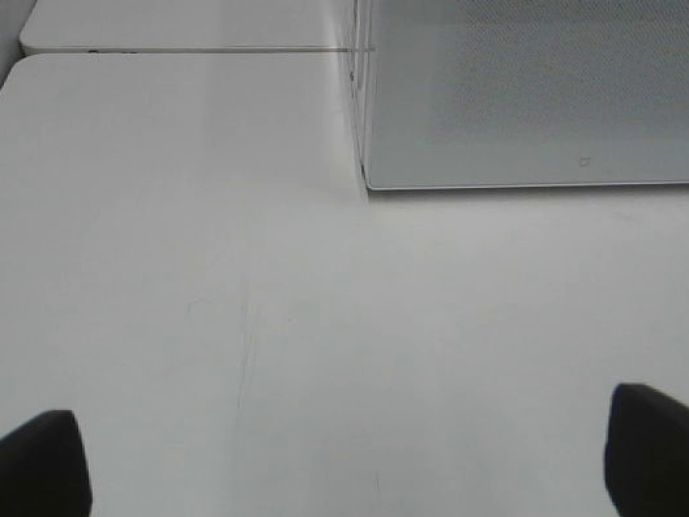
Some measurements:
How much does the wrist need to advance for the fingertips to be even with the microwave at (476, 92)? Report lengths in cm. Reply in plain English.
The forward distance from the fingertips along the gripper's pointing direction to the microwave at (476, 92) is 39.3 cm.
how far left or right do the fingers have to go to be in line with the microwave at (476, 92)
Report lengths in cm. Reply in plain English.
The off-center distance of the microwave at (476, 92) from the gripper centerline is 10.0 cm right.
